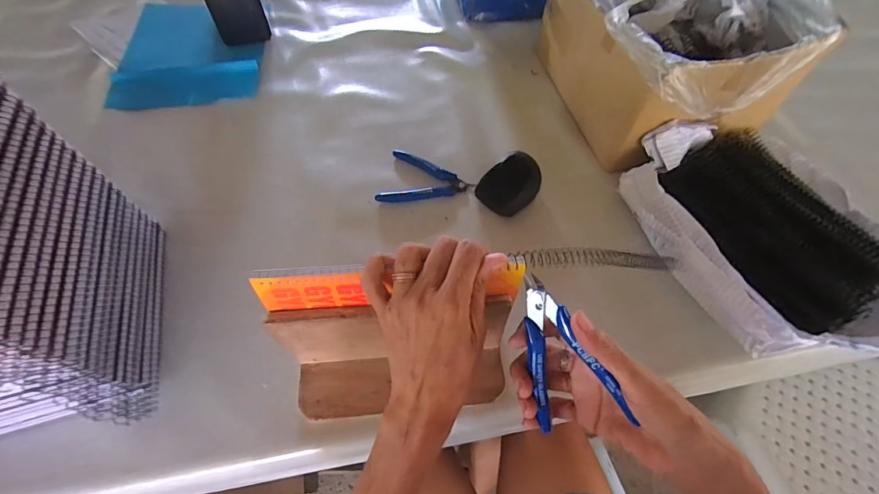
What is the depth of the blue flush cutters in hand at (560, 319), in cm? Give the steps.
Edges: (527, 271), (639, 426)
Physical span ≈ 14.0 cm
Span in the image = sqrt((639 - 527)^2 + (426 - 271)^2) = 191 px
Focal length ≈ 410 px
Distance from the camera = focal length * physical span / span in the image = 410 * 14.0 / 191 = 30.1 cm
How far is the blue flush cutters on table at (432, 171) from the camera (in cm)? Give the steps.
Edges: (392, 153), (473, 186)
Physical span ≈ 11.3 cm
Span in the image = sqrt((473 - 392)^2 + (186 - 153)^2) = 87 px
Distance from the camera = focal length * physical span / span in the image = 410 * 11.3 / 87 = 53.3 cm
